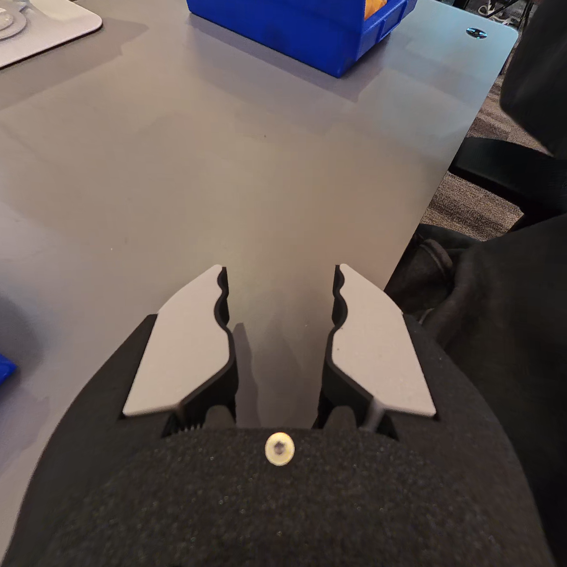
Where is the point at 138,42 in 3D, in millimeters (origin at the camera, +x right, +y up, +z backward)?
(-196, 324, -320)

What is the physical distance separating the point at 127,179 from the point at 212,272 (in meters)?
0.181

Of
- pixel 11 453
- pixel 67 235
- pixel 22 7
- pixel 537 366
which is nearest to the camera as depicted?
pixel 11 453

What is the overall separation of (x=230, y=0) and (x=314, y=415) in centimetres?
49.9

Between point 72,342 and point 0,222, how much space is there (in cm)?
13.0

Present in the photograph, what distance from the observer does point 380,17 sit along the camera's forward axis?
28.9 cm

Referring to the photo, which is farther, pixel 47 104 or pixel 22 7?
pixel 22 7

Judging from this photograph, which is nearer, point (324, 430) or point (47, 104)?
point (324, 430)

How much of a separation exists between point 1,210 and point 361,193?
31.9 centimetres

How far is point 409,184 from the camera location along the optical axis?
0.249 meters

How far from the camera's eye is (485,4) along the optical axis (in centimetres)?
223.7

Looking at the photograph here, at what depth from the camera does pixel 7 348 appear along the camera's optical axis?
15.8cm

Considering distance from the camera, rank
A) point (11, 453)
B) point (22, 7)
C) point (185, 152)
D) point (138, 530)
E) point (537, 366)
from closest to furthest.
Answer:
point (138, 530), point (11, 453), point (537, 366), point (185, 152), point (22, 7)

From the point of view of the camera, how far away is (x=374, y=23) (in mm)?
282

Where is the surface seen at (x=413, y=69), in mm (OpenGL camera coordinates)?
(189, 310, -344)

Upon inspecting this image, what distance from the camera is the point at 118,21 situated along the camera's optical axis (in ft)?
1.110

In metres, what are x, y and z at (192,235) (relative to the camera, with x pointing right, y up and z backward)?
(-0.078, 0.041, -0.204)

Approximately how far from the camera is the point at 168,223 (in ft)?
0.680

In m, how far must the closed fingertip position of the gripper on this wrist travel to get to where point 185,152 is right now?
0.188

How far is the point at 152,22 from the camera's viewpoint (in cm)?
34.3

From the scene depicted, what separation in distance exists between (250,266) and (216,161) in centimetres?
12.6

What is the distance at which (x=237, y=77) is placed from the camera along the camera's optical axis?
30.4 cm

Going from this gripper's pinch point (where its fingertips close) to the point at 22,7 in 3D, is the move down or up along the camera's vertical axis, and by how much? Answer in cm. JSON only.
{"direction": "up", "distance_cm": 36.1}

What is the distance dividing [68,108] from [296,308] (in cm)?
32.9

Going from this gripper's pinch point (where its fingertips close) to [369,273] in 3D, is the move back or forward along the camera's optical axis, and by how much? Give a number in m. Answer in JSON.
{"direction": "forward", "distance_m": 0.059}

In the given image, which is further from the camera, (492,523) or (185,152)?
(185,152)

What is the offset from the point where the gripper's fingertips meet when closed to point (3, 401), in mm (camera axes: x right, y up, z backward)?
(-170, -82, -2)
